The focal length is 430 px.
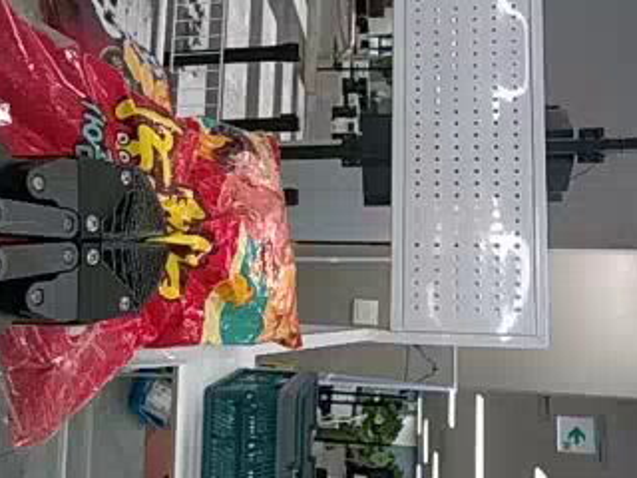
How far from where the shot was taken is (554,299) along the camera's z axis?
2055mm

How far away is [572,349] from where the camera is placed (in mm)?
2020

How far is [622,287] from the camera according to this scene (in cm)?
202.2

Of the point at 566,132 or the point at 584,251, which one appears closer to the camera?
the point at 566,132

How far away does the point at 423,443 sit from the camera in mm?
3032

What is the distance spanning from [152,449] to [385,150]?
206.5cm

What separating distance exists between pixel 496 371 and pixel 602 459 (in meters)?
1.427

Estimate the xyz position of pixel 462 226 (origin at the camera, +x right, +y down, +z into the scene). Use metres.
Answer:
(0.184, -0.016, 0.555)

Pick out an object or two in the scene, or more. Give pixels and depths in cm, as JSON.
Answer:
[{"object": "green-and-white arrow sign", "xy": [578, 437], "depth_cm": 282.8}]

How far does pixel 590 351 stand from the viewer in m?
2.008

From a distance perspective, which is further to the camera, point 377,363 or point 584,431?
point 584,431

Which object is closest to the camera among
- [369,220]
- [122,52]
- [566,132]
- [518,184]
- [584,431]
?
[122,52]

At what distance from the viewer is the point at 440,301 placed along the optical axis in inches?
21.47

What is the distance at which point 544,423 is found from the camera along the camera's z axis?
113.92 inches

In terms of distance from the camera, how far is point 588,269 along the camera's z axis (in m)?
2.051

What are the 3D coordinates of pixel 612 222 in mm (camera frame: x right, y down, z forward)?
(1721, -99, 2534)

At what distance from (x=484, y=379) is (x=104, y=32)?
2.117m

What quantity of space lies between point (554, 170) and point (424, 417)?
2184 millimetres
